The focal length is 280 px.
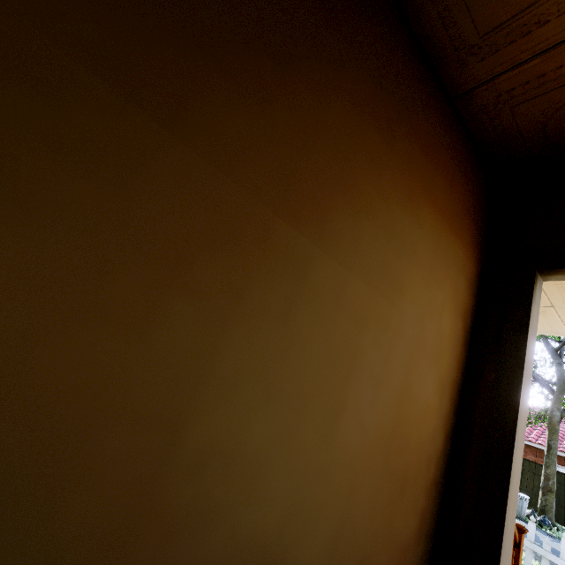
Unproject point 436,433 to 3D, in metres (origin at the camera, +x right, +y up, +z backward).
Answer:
(0.82, -0.80, -1.50)

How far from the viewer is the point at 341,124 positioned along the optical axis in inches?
44.4

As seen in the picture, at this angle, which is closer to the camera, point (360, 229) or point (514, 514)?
point (360, 229)

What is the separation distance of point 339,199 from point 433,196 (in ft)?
2.47

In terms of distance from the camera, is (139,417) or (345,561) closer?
(139,417)

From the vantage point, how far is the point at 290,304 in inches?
37.8

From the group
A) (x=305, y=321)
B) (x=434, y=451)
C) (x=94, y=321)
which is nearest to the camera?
(x=94, y=321)

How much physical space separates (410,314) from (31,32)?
1.56 m

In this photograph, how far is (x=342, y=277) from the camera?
1.11 metres

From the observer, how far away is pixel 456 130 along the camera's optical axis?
1722mm

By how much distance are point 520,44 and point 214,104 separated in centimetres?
157

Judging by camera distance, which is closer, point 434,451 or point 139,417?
point 139,417

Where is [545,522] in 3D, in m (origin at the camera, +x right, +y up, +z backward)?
(11.48, -10.48, -12.35)

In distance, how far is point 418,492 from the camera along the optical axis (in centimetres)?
139

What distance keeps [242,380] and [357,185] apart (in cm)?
89

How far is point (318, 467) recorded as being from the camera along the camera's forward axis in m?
1.01

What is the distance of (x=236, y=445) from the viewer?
83 cm

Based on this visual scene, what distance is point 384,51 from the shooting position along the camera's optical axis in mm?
1310

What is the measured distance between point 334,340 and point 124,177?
2.77 ft

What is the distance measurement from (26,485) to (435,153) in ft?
6.66

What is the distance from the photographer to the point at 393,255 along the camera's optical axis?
1.31 metres

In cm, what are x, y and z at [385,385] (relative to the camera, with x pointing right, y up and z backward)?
(46, -46, -125)

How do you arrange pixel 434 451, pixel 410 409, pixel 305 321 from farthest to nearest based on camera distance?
pixel 434 451, pixel 410 409, pixel 305 321
